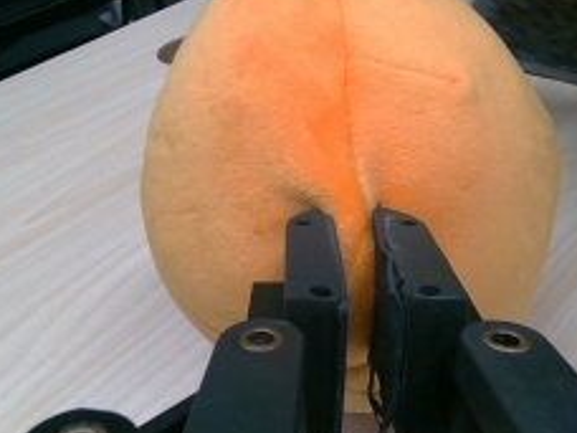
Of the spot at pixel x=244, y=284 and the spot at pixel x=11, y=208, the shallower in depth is the spot at pixel x=244, y=284.
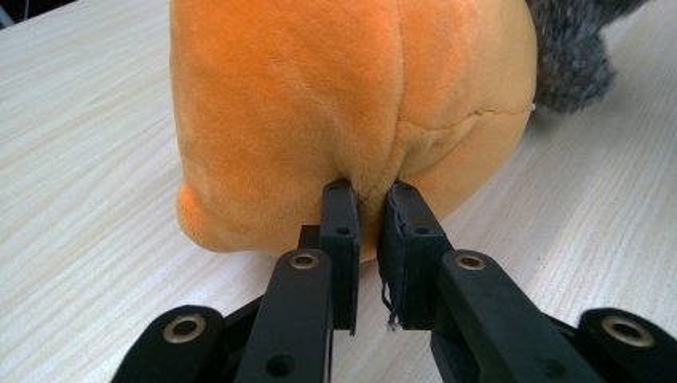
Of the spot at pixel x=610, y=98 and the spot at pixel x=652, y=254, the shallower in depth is the spot at pixel x=652, y=254.
